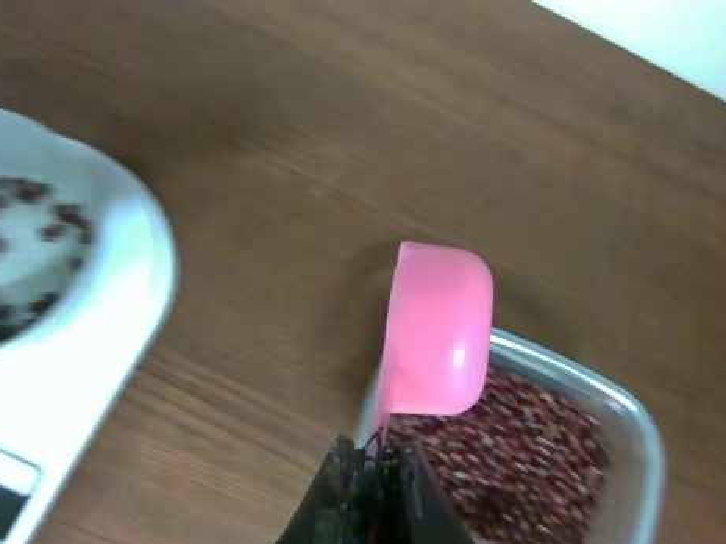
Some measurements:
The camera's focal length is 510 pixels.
(1) How long would a straight line from the pink scoop at pixel (437, 341) to the scale at pixel (0, 408) be (mm)? Just the number.
Solution: 262
(2) How wide is the pink scoop from the gripper's point of view (mm)? Just the number.
Solution: 23
(3) What is the true length of the pink scoop, not its size in pixels (mm)? Just the number.
Solution: 38
